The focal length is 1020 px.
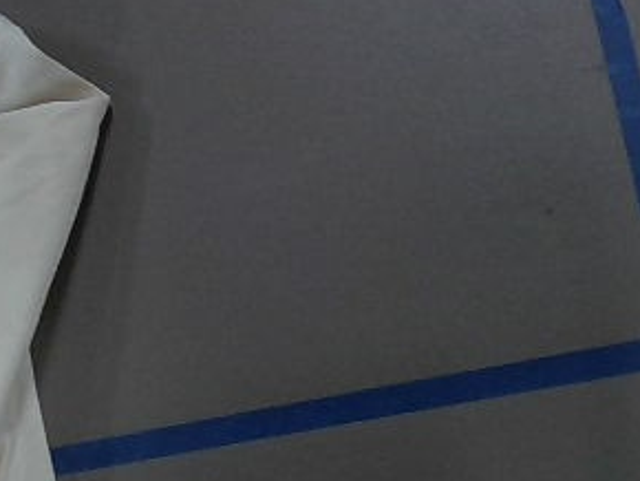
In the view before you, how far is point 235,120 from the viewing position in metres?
0.36

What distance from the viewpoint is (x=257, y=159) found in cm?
35.9

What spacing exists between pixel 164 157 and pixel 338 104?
0.07 meters

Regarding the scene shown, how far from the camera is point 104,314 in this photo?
1.174 feet

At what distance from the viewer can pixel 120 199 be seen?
0.36m

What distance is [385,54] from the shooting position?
35.8cm

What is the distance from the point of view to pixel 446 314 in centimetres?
34.3

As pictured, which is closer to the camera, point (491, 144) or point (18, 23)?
point (491, 144)

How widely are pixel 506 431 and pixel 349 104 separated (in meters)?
0.12

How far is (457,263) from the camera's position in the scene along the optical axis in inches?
13.58

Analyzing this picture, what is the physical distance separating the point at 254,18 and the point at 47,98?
0.261 ft

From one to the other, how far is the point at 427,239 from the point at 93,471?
5.52 inches

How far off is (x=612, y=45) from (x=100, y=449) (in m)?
0.22

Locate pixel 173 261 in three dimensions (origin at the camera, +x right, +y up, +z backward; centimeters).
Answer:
(-5.2, -0.7, -35.7)

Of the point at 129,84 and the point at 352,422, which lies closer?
the point at 352,422

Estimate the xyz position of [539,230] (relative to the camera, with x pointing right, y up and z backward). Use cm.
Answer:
(7.2, 0.3, -34.3)

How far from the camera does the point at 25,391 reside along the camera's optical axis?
0.35 meters

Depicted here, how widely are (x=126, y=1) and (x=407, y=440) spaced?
0.19 m

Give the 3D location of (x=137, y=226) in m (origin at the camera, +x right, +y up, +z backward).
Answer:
(-0.065, 0.005, -0.361)

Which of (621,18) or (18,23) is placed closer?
(621,18)

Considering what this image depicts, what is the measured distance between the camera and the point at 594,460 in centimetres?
33.1
